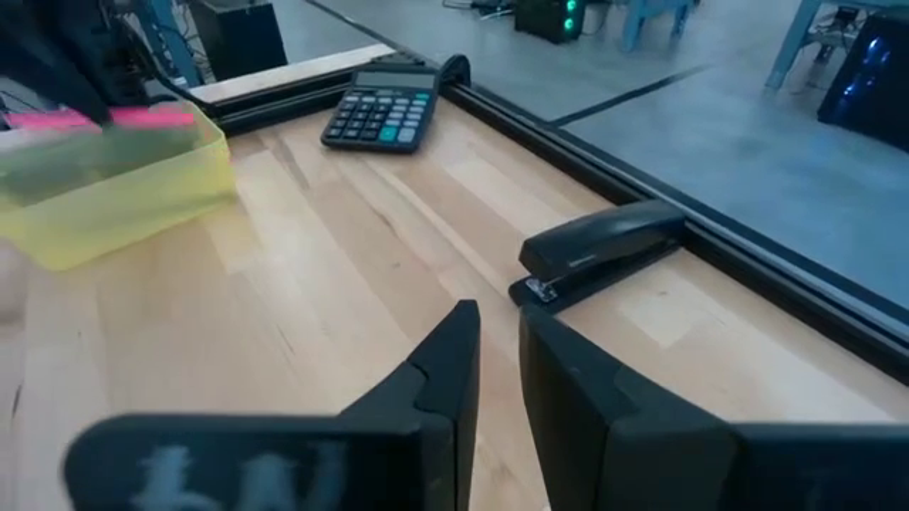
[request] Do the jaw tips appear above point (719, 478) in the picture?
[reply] Yes.
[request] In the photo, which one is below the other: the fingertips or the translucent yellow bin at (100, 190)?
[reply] In the photo, the fingertips are below the translucent yellow bin at (100, 190).
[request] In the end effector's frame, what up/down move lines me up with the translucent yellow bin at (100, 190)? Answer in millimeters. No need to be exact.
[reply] Move the gripper 30 mm down.
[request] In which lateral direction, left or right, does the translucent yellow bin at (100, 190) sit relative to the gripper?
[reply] Left, no doubt.
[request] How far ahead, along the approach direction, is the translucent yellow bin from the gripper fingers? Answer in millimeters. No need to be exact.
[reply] 280 mm or so.
